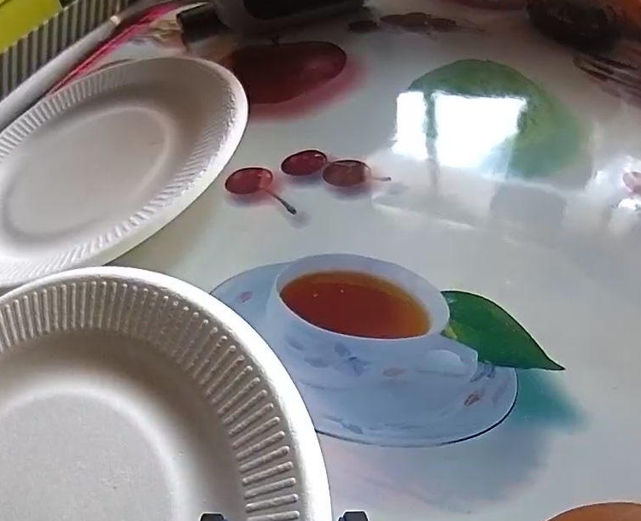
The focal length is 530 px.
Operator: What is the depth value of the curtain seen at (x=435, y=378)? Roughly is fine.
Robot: curtain not visible
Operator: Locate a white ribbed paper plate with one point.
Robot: (x=74, y=488)
